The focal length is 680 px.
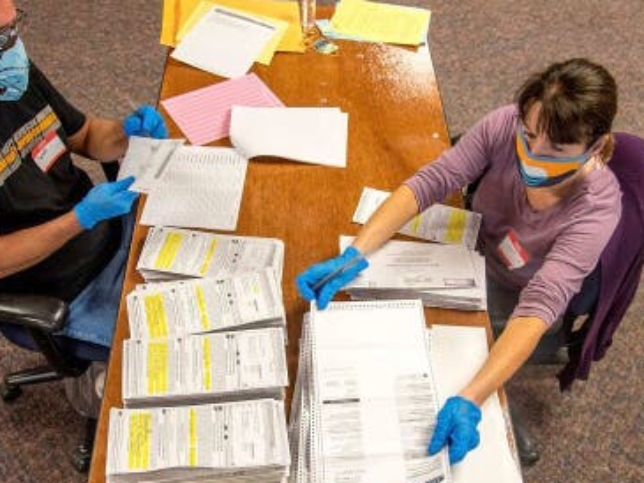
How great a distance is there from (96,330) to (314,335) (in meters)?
0.61

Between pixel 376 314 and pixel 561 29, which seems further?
pixel 561 29

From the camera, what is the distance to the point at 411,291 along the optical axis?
4.48ft

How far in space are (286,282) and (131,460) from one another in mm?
488

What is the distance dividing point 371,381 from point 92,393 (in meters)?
1.08

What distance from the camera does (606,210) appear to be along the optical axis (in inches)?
53.9

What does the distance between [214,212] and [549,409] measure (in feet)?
4.09

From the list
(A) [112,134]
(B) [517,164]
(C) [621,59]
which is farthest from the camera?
(C) [621,59]

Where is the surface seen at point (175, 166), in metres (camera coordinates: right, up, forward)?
(-0.34, 0.17, 1.57)

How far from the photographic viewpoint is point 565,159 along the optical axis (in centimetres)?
131

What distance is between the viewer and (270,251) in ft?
4.58

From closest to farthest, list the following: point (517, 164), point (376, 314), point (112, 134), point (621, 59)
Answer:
point (376, 314) < point (517, 164) < point (112, 134) < point (621, 59)

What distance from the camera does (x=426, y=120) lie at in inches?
67.9

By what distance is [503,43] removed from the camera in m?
3.21

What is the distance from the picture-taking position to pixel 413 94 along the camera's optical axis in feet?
5.88

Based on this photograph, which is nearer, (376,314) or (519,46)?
(376,314)

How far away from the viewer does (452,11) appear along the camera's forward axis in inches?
131

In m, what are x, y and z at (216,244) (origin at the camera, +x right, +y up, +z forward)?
(-0.22, -0.01, 1.40)

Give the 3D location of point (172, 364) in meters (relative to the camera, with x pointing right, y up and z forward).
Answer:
(-0.25, -0.21, 1.14)

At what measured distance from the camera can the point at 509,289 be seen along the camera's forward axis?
171 centimetres

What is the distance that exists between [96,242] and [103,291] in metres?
0.14

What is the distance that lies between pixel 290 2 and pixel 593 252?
114 cm
